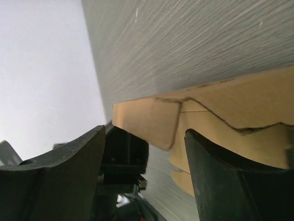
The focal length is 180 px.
Of point (135,96) and the paper box at (151,120), the one in front from the camera's view is the paper box at (151,120).
Of point (227,13) and point (92,195), the one in front from the camera's view is point (92,195).
Of point (193,201) and point (110,197), the one in front from the camera's view is point (110,197).
Measured from the camera, point (10,104) is 616 mm away.
Measured from the camera, point (91,127) is 721 mm away.
As the crow flies, point (110,197) to the paper box at (151,120) is 107 mm.
